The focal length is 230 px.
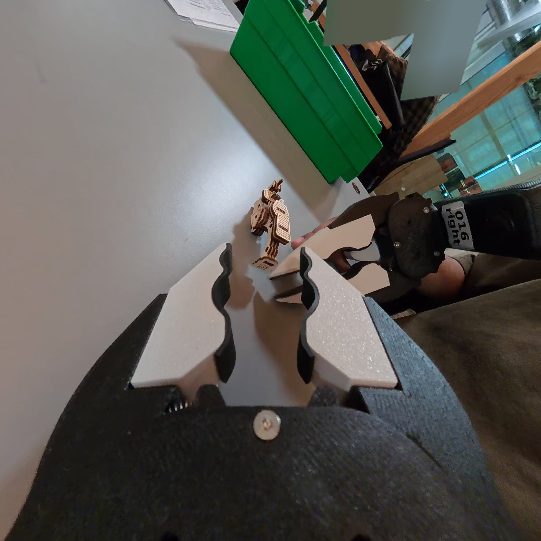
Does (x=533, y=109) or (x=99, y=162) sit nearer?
(x=99, y=162)

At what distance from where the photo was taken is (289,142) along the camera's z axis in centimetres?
37.6

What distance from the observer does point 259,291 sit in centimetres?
19.3

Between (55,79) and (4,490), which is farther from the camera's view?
(55,79)

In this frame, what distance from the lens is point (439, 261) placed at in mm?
208

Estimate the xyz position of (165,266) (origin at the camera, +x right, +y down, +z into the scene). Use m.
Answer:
(-0.068, -0.003, 0.146)

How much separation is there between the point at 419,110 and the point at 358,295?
181.4 cm

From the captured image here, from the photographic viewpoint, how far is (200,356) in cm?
6.9

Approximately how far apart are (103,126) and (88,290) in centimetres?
12.0

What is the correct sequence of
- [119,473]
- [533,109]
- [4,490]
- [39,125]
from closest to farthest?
[119,473]
[4,490]
[39,125]
[533,109]

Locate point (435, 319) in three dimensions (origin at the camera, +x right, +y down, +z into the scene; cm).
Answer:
(20.6, 6.1, 28.3)

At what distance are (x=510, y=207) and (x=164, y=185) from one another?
0.228m

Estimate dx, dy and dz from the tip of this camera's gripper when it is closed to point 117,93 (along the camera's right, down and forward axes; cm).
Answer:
(-11.9, -12.4, 2.4)

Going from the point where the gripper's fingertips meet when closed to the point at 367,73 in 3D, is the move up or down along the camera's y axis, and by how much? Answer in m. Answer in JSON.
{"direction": "up", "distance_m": 1.125}

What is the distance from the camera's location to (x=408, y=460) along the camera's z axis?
45 millimetres

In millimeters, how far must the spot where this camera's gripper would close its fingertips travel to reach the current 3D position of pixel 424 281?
305

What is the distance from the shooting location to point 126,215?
143 mm

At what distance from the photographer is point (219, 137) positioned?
0.246m

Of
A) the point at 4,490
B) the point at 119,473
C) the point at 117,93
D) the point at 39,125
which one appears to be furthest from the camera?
the point at 117,93

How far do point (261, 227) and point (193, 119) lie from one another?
0.444 ft

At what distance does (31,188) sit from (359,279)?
21.8 cm

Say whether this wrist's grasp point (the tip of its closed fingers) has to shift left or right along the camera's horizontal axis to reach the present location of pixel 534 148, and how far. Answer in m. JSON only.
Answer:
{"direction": "right", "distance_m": 4.623}

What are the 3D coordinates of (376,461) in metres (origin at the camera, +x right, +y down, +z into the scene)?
(0.021, 0.038, 0.045)

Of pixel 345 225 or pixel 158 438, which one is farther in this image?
pixel 345 225

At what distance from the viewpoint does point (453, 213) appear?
0.185 m

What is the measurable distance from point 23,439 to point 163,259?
0.316ft

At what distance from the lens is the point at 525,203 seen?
12.7 cm
